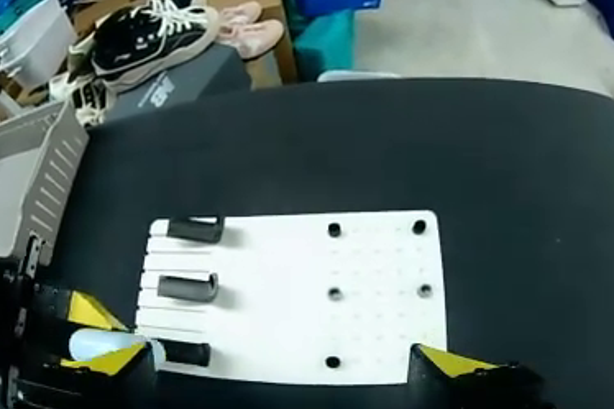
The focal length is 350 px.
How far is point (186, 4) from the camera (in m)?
0.659
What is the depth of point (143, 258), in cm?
36.2
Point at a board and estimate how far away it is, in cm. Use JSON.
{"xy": [309, 294], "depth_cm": 30.4}
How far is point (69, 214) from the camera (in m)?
0.417
